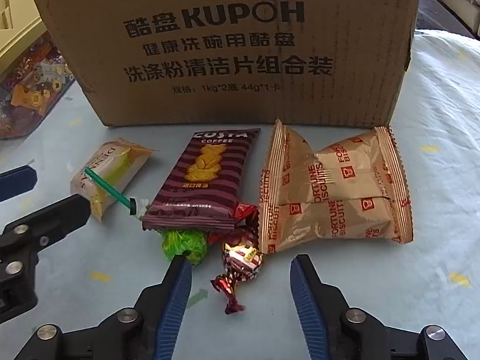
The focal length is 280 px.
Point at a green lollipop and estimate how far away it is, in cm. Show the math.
Position in the image: (186, 244)
Endpoints: (162, 247), (208, 248)
Size in the image = √((208 − 162)² + (248 − 247)²) = 46 px
Physical size ≈ 2.3 cm
Depth = focal length × physical size / size in the image = 280 × 2.3 / 46 = 14.0 cm
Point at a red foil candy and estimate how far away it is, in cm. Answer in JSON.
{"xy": [242, 262], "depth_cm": 12.9}
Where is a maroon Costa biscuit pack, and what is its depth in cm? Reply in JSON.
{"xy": [207, 177], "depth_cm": 15.0}
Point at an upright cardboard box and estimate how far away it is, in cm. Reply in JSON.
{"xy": [237, 30], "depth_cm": 13.6}
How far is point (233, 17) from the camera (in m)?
0.129
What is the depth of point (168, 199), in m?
0.140
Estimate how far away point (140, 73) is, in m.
0.170
